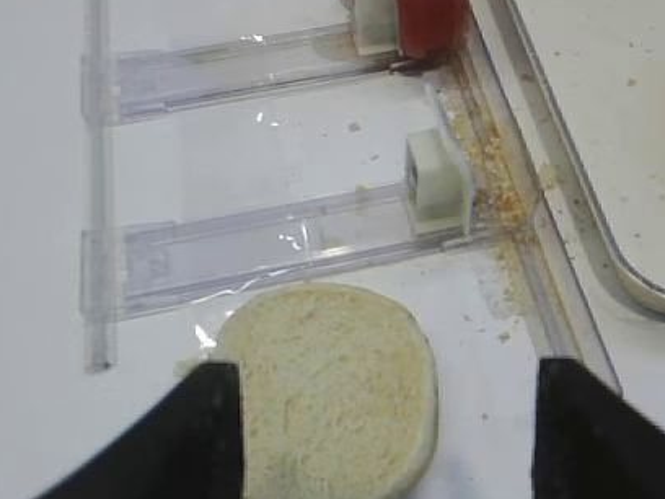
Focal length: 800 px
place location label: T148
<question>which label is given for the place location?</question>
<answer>The place location label is T148.</answer>
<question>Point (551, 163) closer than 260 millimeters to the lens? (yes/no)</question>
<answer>No.</answer>
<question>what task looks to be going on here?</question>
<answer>It looks like a food handling task, probably picking up the flat round piece.</answer>
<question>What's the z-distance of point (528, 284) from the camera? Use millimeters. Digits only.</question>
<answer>309</answer>
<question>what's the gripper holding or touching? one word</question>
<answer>Nothing</answer>
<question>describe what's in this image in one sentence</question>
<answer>A round, pale, flat bread-like piece lies on a white surface beside a clear plastic frame with white and red blocks on it, with crumbs scattered around and a metal-rimmed tray at the right.</answer>
